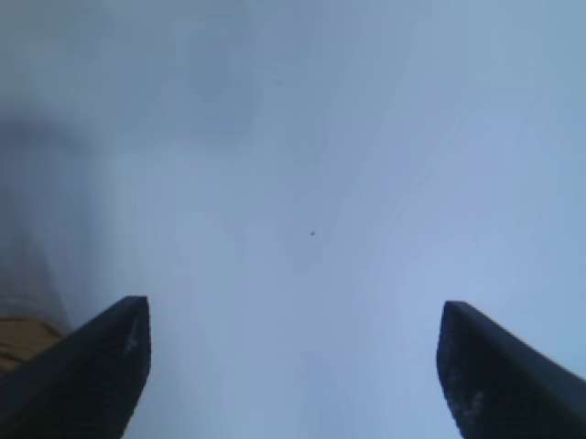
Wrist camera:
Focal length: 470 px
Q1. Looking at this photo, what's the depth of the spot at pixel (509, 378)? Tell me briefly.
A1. Estimated at 3.5 in.

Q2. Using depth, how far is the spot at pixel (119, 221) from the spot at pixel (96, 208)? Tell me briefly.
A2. approx 0.6 in

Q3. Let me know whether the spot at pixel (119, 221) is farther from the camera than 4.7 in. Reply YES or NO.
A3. YES.

